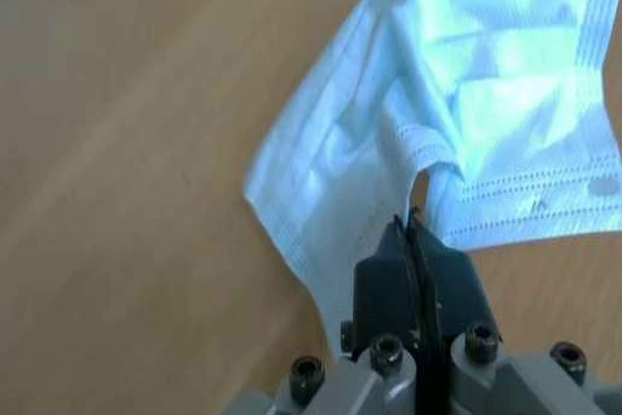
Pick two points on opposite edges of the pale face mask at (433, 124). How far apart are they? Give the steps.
Real size ≈ 17.6 cm
Opposite edges: (251, 202), (604, 53)
Apparent size = sqrt((604 - 251)^2 + (202 - 53)^2) = 383 px
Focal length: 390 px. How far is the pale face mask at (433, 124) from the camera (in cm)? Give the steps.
Distance from the camera = focal length * real size / apparent size = 390 * 17.6 / 383 = 17.9 cm
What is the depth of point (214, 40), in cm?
22.5
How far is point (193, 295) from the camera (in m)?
0.176
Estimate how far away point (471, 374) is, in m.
0.091
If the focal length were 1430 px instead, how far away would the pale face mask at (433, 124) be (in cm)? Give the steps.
Distance from the camera = focal length * real size / apparent size = 1430 * 17.6 / 383 = 65.7 cm
